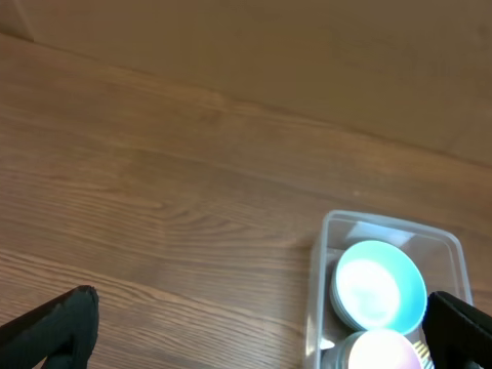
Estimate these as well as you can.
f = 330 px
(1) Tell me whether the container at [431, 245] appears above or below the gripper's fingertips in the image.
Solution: above
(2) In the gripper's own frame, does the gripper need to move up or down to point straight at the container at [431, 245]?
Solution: down
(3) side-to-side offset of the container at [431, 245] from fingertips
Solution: 22.5 cm right
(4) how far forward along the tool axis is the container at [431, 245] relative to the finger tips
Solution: 29.8 cm
